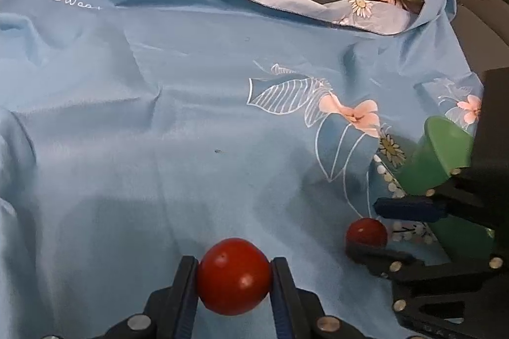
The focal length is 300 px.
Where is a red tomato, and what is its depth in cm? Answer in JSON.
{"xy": [235, 273], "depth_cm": 10.4}
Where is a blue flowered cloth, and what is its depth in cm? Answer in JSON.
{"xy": [98, 113], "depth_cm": 18.7}
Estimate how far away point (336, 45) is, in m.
0.503
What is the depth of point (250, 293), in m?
0.104
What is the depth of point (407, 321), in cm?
12.7
